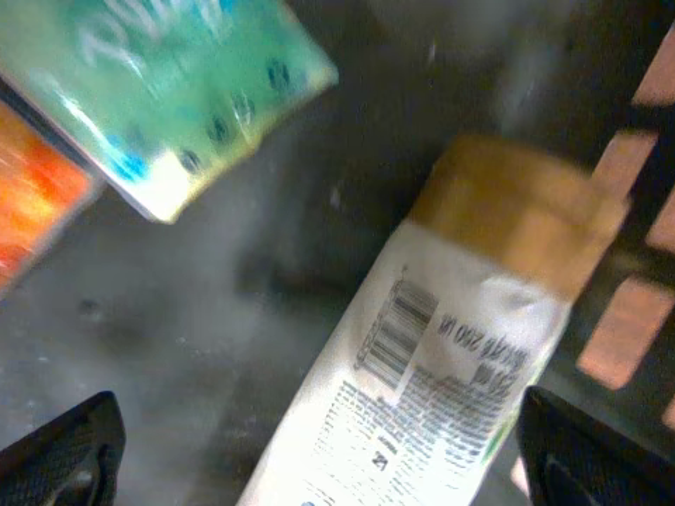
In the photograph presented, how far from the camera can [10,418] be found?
0.126 m

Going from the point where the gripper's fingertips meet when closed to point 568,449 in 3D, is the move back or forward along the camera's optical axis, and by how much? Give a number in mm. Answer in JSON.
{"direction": "back", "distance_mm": 21}

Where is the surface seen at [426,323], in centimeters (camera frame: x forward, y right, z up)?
(10.8, 2.1, -1.7)

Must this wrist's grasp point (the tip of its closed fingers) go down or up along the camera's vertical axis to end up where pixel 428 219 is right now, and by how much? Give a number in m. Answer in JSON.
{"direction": "up", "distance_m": 0.042}

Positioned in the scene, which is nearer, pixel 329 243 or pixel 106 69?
pixel 106 69

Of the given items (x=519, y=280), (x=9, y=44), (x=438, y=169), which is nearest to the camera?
(x=9, y=44)

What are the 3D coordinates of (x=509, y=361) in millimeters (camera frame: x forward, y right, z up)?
(103, 38, -24)

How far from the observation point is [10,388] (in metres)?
0.123

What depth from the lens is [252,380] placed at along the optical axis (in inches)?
5.65

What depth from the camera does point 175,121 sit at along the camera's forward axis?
0.087 metres

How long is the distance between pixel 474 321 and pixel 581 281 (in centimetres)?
2.7

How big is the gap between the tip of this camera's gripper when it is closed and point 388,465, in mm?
30

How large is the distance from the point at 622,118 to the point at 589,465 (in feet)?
0.342

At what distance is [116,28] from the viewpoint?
80 millimetres

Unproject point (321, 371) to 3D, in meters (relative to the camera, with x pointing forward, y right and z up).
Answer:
(0.126, -0.005, -0.033)

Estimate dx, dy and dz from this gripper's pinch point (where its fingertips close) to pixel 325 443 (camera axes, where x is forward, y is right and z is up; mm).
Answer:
(24, 1, -16)

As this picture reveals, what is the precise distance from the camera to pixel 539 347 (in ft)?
0.344

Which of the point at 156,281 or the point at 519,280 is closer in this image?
the point at 519,280

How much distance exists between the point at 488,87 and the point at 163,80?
0.096 meters

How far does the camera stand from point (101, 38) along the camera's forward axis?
80 millimetres

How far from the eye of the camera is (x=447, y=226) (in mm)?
110

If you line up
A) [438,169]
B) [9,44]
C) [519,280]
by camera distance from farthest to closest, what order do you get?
1. [438,169]
2. [519,280]
3. [9,44]

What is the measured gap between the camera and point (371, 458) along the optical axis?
114 millimetres

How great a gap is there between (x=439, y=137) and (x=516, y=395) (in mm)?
76

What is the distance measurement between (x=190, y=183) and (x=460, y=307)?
6.5cm

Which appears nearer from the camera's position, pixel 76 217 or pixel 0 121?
pixel 0 121
